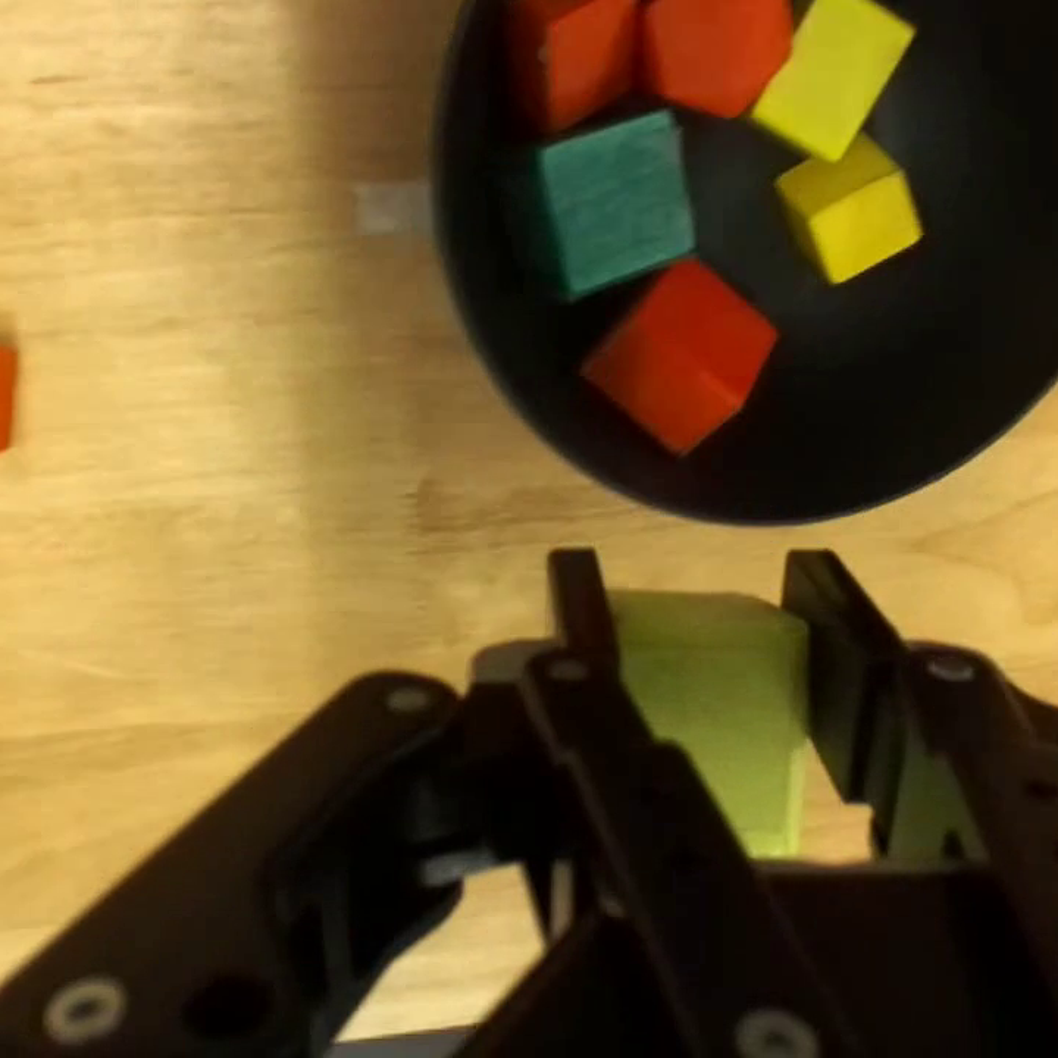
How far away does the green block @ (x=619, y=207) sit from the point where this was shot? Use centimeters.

Depth: 27.1 centimeters.

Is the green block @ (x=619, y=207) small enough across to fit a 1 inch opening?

no

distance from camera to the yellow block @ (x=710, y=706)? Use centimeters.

15.0 centimeters, roughly.

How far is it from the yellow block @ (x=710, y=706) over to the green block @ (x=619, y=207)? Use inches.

About 6.3 inches, straight-line.

